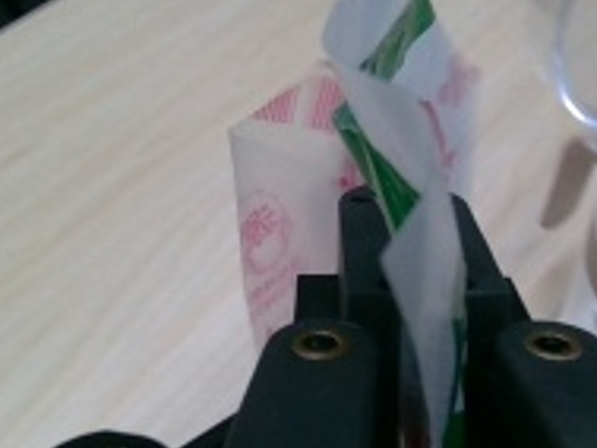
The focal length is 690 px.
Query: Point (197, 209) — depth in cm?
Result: About 35.6 cm.
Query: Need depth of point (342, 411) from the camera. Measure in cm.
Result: Somewhere near 6.4 cm.
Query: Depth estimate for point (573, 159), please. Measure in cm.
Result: I'd say 24.9 cm.
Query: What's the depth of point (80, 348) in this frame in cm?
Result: The camera is 31.5 cm from point (80, 348).
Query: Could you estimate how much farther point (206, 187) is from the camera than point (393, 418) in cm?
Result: Something like 28.5 cm.
